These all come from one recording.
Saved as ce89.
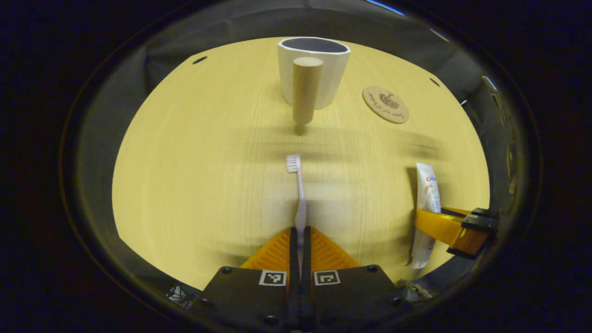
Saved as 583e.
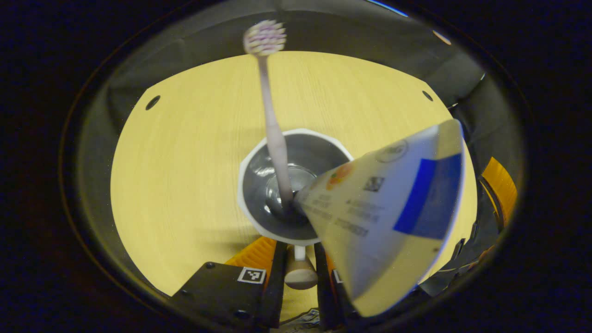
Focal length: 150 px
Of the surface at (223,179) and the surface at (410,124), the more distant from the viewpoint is the surface at (410,124).
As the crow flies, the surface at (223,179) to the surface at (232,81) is 24.4 centimetres.
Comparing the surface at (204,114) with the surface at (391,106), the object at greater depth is the surface at (391,106).
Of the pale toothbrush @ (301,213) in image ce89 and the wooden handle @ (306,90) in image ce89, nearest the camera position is the wooden handle.
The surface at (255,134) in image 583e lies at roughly 21.9 centimetres from the camera.
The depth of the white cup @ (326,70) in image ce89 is 12.5 centimetres.
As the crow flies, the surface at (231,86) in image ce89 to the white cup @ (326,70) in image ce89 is 18.6 centimetres.
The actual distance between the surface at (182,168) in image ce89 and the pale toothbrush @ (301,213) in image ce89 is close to 18.0 centimetres.
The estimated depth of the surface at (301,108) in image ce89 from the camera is 12.7 centimetres.
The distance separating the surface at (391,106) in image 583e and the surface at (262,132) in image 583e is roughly 30.8 centimetres.
